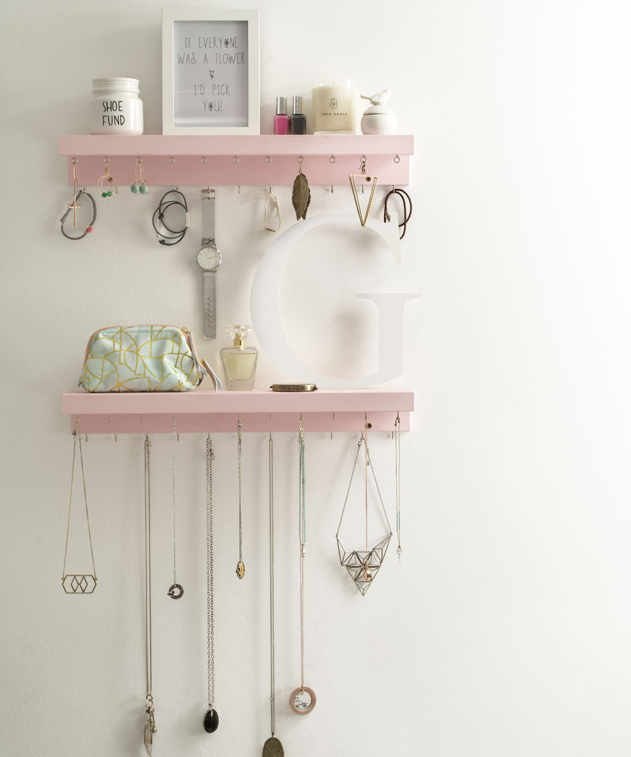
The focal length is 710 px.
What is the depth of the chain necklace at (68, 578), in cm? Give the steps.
Edges: (77, 428), (77, 593)
Real size ≈ 31.8 cm
Apparent size = 593 - 428 = 165 px
Distance = focal length · real size / apparent size = 710 · 31.8 / 165 = 136.8 cm
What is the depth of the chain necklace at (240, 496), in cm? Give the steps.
Edges: (241, 417), (240, 579)
Real size ≈ 30.4 cm
Apparent size = √((241 - 240)² + (579 - 417)²) = 162 px
Distance = focal length · real size / apparent size = 710 · 30.4 / 162 = 133.2 cm
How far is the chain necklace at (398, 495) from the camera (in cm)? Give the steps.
Edges: (396, 417), (398, 557)
Real size ≈ 27.4 cm
Apparent size = √((398 - 396)² + (557 - 417)²) = 140 px
Distance = focal length · real size / apparent size = 710 · 27.4 / 140 = 139.0 cm
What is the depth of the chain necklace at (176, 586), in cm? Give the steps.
Edges: (173, 414), (173, 600)
Real size ≈ 35.7 cm
Apparent size = 600 - 414 = 186 px
Distance = focal length · real size / apparent size = 710 · 35.7 / 186 = 136.3 cm
